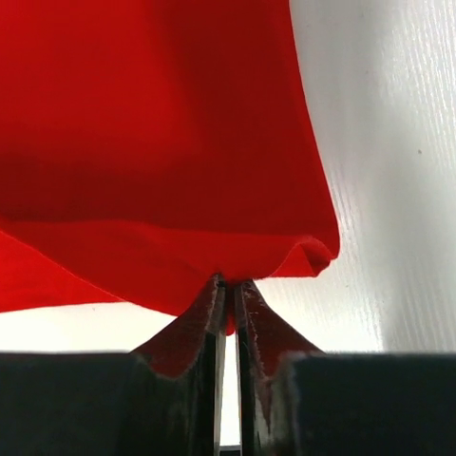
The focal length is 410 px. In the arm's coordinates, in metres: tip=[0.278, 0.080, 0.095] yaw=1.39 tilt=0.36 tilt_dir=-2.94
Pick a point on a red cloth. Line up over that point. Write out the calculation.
Red cloth: pixel (73, 161)
Where the gripper would land: (253, 187)
Error right in the picture ≈ -0.105 m
Error up in the picture ≈ 0.006 m
Picture right, in the arm's axes = (cos(yaw), sin(yaw)) = (cos(1.39), sin(1.39)) = (0.180, 0.984)
Picture up, in the arm's axes = (-sin(yaw), cos(yaw)) = (-0.984, 0.180)
Move = error right × picture right + error up × picture up = -0.105 × (0.180, 0.984) + 0.006 × (-0.984, 0.180) = (-0.025, -0.102) m
Goal = tip + move = (0.278, 0.080) + (-0.025, -0.102) = (0.253, -0.022) m
Length of the move = √((-0.025)² + (-0.102)²) = 0.105 m
Already lined up (within 0.02 m)? 0.105 ≥ 0.02, so no
